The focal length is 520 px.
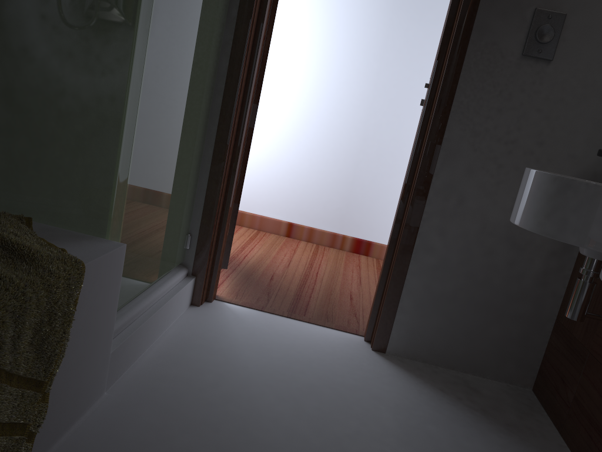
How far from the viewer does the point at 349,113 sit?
3545 mm

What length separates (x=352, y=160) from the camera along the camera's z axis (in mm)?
3600

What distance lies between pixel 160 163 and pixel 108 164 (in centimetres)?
30

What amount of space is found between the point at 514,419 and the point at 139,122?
1600mm

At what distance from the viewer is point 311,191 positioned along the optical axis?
368cm

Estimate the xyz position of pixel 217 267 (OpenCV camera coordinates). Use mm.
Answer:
(-364, 180, 2263)

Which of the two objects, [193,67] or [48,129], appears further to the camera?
[193,67]

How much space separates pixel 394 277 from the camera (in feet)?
6.89

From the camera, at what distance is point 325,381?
1828 mm

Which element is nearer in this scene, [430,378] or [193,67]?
[193,67]

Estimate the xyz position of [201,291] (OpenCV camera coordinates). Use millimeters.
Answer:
(-420, 275, 2210)

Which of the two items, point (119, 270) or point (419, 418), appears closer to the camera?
point (119, 270)

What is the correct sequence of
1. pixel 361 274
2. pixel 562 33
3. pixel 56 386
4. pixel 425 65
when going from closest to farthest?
pixel 56 386 → pixel 562 33 → pixel 361 274 → pixel 425 65

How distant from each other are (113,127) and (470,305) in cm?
149

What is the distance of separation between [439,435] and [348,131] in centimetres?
232

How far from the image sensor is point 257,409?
158 centimetres

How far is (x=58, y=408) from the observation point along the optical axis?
122 cm

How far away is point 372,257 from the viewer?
3.69 m

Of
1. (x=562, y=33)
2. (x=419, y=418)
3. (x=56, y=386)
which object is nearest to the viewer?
(x=56, y=386)

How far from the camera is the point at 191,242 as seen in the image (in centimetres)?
217

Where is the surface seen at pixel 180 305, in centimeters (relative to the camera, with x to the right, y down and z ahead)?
(-48, 31, 206)

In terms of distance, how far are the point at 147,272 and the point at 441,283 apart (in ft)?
3.71

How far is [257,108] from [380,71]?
1542 mm
